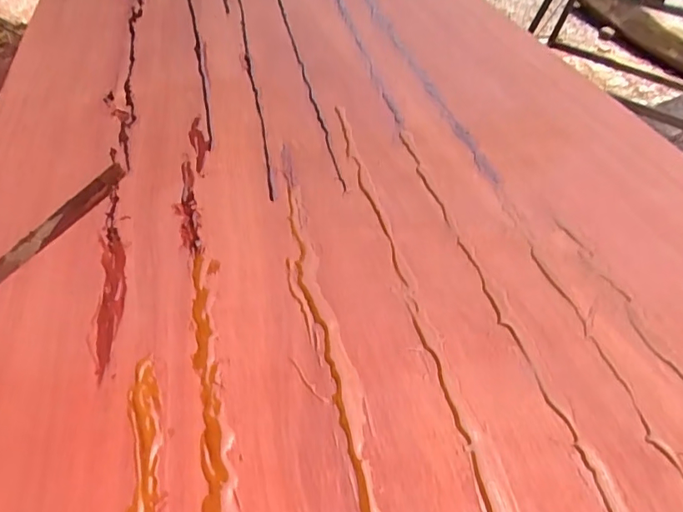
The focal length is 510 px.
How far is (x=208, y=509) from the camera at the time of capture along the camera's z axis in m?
0.305

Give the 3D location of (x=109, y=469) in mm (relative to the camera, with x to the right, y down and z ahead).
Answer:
(-150, 138, 319)

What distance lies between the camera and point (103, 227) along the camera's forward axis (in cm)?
46.3

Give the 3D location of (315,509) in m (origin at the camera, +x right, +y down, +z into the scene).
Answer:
(-0.016, 0.155, 0.312)

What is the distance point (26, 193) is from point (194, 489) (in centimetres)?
34.9

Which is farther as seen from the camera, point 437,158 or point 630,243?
point 437,158

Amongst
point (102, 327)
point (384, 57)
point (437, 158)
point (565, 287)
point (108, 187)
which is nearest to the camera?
point (108, 187)

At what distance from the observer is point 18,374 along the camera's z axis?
0.359m

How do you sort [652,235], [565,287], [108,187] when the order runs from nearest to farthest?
[108,187] → [565,287] → [652,235]

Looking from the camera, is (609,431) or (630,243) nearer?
(609,431)

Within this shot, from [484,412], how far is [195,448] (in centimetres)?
19.9

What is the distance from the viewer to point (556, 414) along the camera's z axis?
368 millimetres

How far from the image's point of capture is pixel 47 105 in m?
0.618

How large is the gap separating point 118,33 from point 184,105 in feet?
0.849

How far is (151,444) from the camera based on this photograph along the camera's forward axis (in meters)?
0.332

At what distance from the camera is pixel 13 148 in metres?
0.548

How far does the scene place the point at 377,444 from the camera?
1.118ft

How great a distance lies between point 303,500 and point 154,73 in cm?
61.0

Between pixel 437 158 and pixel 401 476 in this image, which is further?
pixel 437 158

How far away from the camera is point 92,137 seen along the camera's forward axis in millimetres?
574

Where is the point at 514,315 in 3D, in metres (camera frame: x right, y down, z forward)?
(0.140, 0.048, 0.426)

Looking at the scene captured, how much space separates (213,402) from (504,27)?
700 mm

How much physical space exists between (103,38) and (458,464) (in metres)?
0.793
